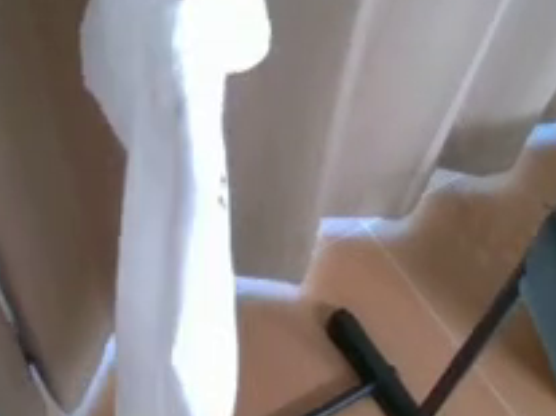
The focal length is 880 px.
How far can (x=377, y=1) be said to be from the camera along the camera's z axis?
101.8 cm

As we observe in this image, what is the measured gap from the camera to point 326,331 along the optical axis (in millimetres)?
1360

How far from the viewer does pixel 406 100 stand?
1.183 metres

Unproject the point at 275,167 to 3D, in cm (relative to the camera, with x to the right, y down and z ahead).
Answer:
(-0.7, -4.9, 112.5)

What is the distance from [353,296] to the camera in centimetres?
139.9

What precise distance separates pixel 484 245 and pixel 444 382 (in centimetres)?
40.7

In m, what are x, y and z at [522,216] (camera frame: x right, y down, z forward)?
(0.391, 0.017, 1.501)

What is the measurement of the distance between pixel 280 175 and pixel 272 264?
0.228 metres

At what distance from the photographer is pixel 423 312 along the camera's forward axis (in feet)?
4.558

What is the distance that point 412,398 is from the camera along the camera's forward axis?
127.5cm

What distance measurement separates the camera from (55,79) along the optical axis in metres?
0.759

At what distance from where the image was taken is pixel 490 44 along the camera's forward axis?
3.976 feet

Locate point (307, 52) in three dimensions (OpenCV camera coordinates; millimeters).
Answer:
(27, -162, 952)

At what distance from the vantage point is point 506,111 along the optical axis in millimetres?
1360
